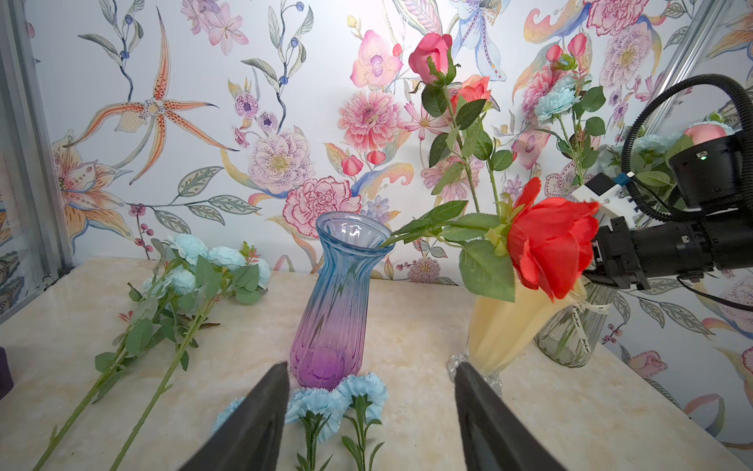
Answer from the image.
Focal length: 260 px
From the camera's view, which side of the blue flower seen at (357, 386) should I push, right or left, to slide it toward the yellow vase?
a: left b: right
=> a
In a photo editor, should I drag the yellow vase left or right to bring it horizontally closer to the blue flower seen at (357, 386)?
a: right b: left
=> b
